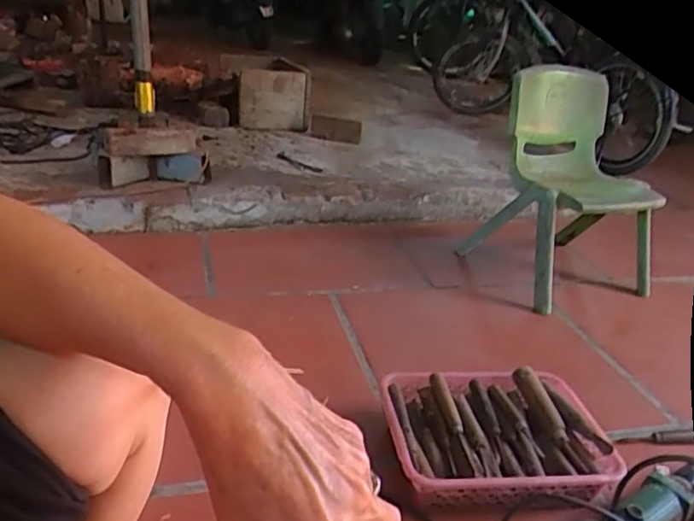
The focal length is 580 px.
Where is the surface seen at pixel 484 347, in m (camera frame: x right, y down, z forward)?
(0.295, 0.186, 1.250)

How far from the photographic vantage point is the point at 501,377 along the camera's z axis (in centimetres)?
96.1

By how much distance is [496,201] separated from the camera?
1.779m

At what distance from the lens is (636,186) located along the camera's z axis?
4.790 feet

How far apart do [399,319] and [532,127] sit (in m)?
0.594

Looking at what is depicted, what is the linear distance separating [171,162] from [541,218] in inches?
39.66

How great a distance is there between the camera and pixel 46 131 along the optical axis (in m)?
2.046

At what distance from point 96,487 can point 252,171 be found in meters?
1.617

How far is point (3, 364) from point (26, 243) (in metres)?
0.076

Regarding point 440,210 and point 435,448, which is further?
point 440,210

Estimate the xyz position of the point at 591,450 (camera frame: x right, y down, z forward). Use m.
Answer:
(0.356, 0.276, 0.845)

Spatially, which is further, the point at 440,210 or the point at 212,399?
the point at 440,210

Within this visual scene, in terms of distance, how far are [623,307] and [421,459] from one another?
83.2cm

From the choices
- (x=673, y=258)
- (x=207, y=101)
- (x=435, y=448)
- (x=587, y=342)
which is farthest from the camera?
(x=207, y=101)

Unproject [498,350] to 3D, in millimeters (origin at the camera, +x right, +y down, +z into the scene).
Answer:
(323, 192, 1242)

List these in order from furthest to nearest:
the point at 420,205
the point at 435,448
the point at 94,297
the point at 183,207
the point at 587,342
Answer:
the point at 420,205 → the point at 183,207 → the point at 587,342 → the point at 435,448 → the point at 94,297

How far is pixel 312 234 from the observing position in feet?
5.392

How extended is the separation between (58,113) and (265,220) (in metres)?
1.255

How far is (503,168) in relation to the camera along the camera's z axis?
2.239m

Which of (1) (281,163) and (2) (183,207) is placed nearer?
(2) (183,207)

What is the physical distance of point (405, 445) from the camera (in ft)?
2.654

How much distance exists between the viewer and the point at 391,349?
1.248 metres

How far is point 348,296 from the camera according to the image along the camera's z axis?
130.9 cm
